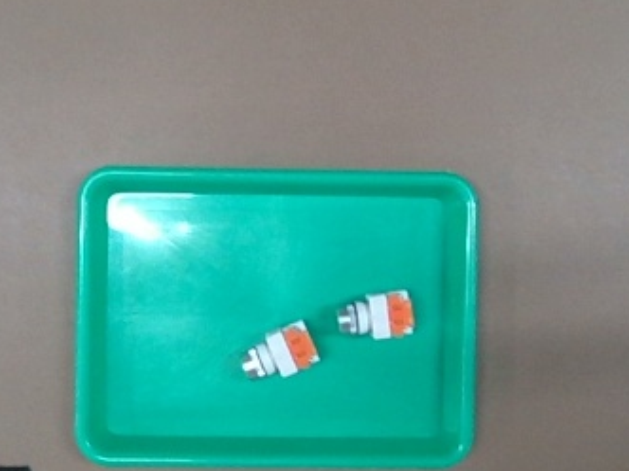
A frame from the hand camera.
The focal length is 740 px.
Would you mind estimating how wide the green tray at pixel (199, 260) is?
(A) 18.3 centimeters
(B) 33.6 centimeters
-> (B)
